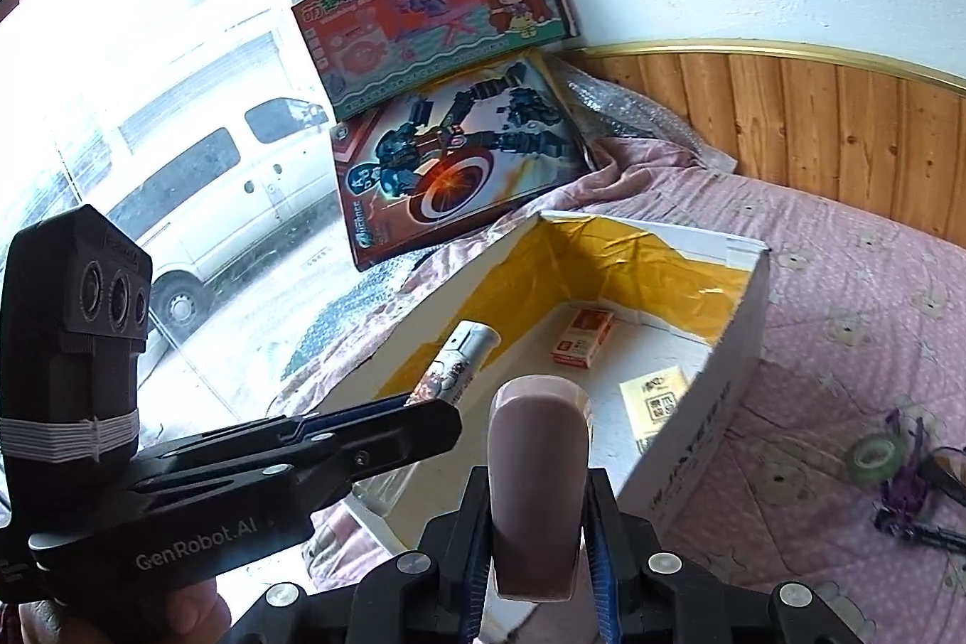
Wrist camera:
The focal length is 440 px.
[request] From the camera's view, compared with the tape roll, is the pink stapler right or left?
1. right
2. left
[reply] 2. left
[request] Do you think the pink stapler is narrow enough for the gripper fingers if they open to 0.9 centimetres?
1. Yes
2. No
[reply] 2. No
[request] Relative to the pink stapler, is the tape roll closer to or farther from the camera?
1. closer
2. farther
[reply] 2. farther
